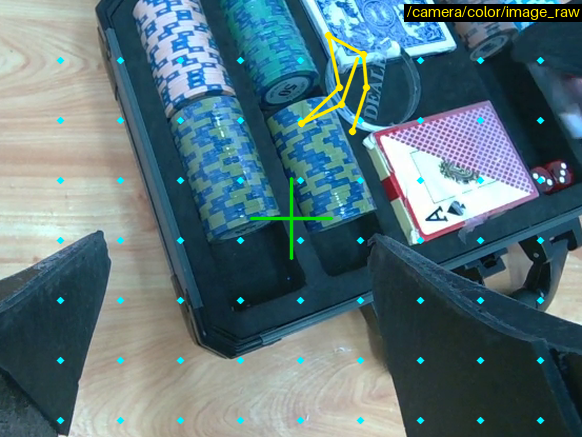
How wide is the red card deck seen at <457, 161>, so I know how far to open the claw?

2.5 in

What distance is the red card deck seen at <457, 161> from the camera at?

10.2 in

